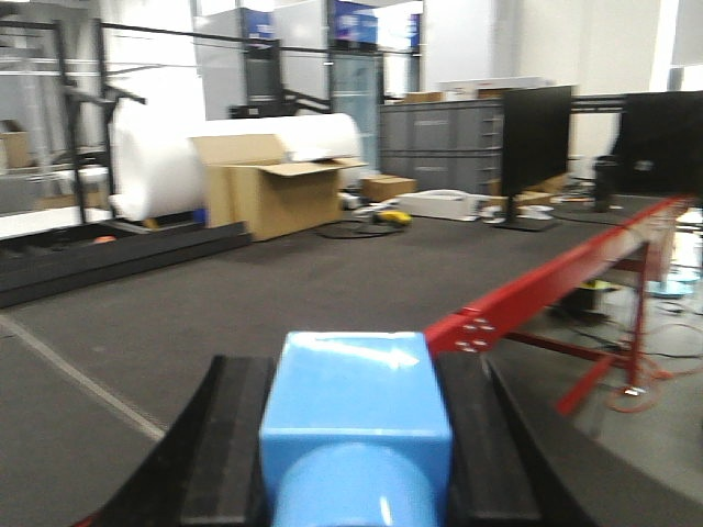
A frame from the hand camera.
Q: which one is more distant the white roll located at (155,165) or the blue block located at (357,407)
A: The white roll is further.
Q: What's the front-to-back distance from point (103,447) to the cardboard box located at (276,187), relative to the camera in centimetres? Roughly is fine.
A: Close to 117 centimeters.
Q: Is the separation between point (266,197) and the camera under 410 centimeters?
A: yep
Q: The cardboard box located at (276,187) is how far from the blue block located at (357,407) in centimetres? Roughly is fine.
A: ~181 centimeters
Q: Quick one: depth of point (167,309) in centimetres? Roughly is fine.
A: Its depth is about 126 centimeters.
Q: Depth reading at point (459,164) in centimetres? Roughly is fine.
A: 247 centimeters.
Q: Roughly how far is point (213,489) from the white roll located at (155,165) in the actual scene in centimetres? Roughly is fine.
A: Around 201 centimeters.
